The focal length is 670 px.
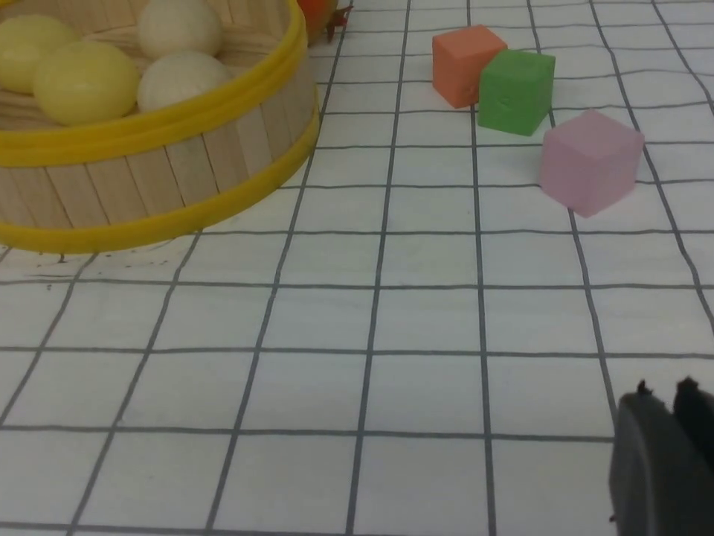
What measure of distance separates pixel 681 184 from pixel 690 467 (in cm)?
29.0

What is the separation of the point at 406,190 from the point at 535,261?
82 mm

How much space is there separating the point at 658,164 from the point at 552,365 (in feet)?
0.53

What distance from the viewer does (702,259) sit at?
0.30m

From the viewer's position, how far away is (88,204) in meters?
0.33

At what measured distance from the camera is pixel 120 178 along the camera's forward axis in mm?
327

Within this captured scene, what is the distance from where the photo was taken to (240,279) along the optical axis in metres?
0.32

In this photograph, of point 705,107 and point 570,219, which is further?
point 705,107

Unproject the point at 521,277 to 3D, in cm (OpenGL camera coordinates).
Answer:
(7.3, -0.4, -29.4)

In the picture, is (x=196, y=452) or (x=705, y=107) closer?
(x=196, y=452)

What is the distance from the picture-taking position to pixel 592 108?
0.40m

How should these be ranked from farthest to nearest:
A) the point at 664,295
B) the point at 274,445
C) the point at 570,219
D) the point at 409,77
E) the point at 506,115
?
1. the point at 409,77
2. the point at 506,115
3. the point at 570,219
4. the point at 664,295
5. the point at 274,445

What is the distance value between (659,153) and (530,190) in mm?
82

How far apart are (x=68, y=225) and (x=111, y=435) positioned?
12.2 centimetres

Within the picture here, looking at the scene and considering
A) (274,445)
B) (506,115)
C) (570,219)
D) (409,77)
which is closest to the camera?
(274,445)

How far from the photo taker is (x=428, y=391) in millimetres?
255

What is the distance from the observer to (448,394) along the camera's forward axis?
9.95 inches

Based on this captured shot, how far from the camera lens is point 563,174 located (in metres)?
0.33

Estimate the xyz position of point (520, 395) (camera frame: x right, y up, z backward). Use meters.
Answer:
(0.061, -0.048, -0.248)

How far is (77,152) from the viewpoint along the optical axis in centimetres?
31.6

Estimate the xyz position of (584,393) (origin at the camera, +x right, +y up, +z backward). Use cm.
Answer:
(8.5, -4.7, -24.8)

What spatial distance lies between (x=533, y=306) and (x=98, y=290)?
0.21 metres
